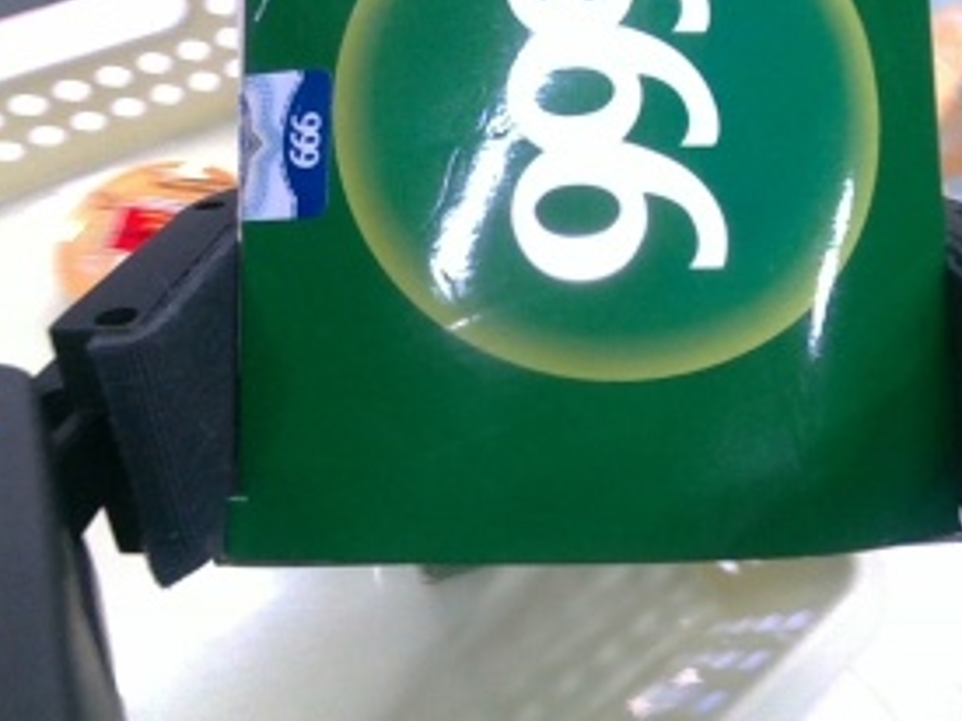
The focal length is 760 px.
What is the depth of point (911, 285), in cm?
6.7
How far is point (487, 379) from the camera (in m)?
0.065
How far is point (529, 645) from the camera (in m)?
0.234
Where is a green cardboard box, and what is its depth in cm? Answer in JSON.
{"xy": [592, 351], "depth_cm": 6.5}
